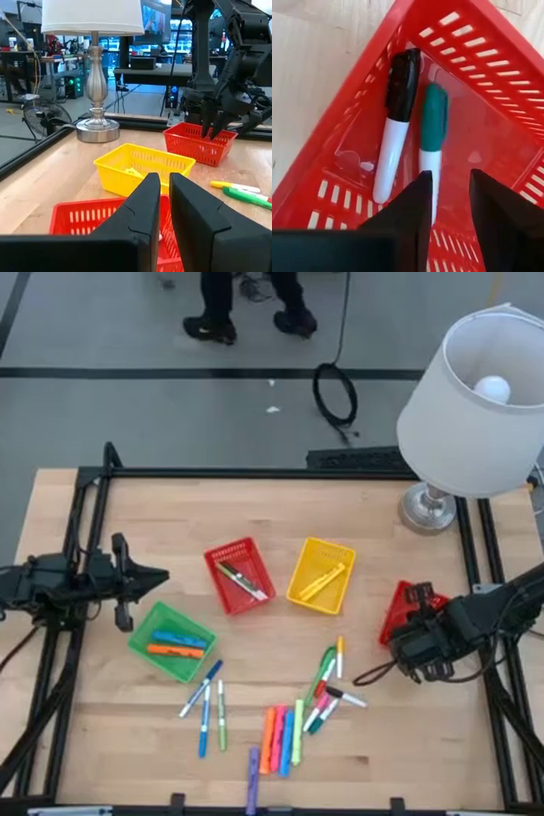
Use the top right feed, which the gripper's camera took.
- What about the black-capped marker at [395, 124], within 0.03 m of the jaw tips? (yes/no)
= No.
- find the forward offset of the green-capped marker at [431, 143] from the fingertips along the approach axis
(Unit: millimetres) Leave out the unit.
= 33
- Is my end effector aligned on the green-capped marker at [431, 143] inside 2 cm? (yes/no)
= Yes.
